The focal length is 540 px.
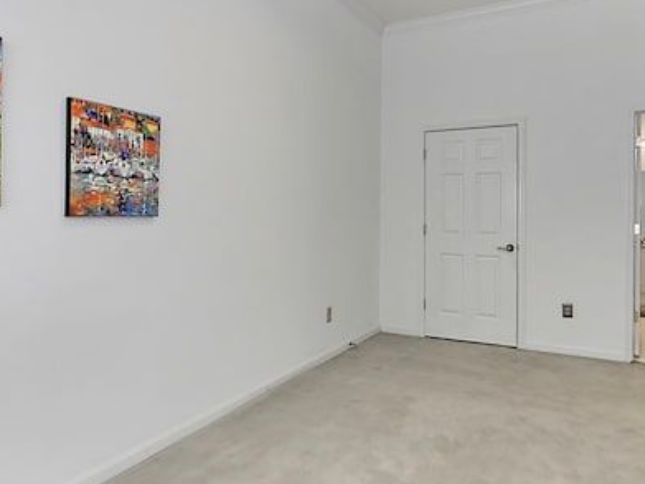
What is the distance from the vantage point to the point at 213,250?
3.12 m

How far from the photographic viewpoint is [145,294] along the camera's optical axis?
2661mm

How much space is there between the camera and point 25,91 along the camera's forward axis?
81.2 inches

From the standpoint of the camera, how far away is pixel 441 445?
9.28 ft

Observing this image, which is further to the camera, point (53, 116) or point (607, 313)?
point (607, 313)

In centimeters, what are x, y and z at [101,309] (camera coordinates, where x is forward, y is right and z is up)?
(241, -99, -30)

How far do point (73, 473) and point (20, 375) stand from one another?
54cm

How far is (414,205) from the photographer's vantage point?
206 inches

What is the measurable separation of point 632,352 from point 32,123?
14.9 feet

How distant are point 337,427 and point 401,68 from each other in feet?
11.7

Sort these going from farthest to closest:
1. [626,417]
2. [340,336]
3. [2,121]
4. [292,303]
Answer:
[340,336]
[292,303]
[626,417]
[2,121]

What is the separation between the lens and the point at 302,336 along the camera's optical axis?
4.09 meters

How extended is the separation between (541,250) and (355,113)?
202 centimetres

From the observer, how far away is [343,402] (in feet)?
11.3

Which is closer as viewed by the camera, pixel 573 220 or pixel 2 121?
pixel 2 121

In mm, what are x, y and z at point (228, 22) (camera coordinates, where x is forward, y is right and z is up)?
(3182, -559, 1301)

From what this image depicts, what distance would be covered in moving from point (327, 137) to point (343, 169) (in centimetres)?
38

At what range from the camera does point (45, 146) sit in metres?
2.14

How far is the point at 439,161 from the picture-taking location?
5.13 meters

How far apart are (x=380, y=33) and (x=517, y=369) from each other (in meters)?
3.30

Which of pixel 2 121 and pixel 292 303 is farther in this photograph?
pixel 292 303

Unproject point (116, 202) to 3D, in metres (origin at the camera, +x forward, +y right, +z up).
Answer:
(2.45, -0.94, 0.18)

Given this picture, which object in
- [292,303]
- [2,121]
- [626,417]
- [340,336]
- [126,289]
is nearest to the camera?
[2,121]
